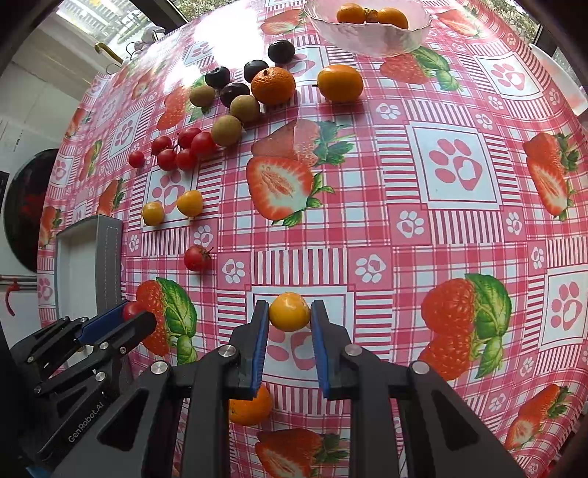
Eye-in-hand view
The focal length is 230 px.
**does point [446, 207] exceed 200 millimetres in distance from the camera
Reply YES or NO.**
NO.

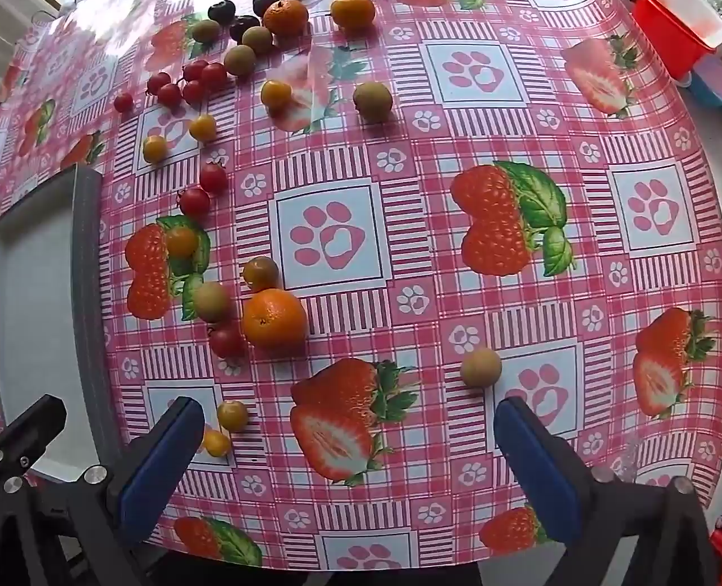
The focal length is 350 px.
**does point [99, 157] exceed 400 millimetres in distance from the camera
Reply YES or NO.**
NO.

